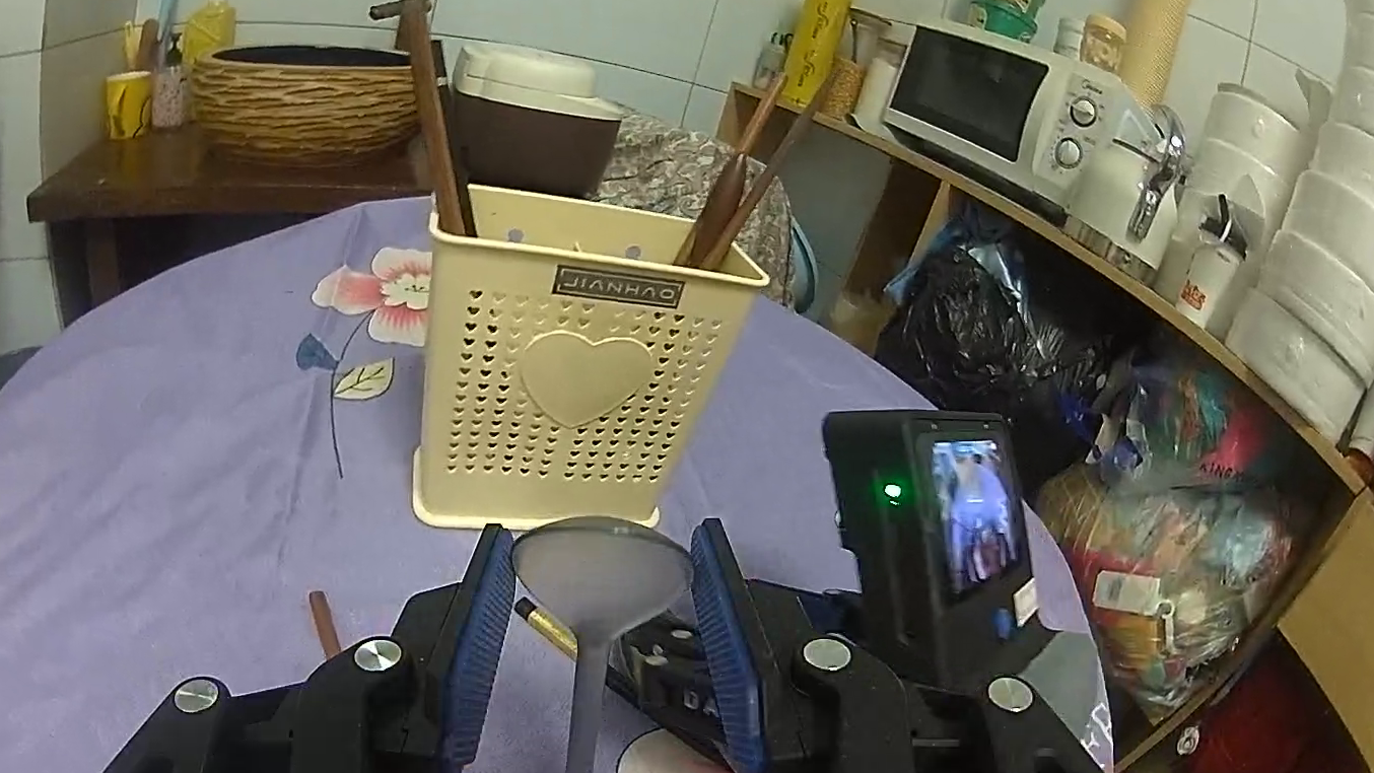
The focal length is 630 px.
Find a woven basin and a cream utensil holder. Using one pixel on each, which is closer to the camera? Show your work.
Woven basin: pixel (266, 103), depth ≈ 63.8 cm
Cream utensil holder: pixel (576, 355), depth ≈ 25.9 cm
Depths: 25.9 < 63.8
Answer: cream utensil holder
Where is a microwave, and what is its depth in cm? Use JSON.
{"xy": [1010, 113], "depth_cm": 79.9}
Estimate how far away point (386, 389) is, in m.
0.378
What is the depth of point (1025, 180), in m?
0.789
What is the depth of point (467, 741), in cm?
7.6
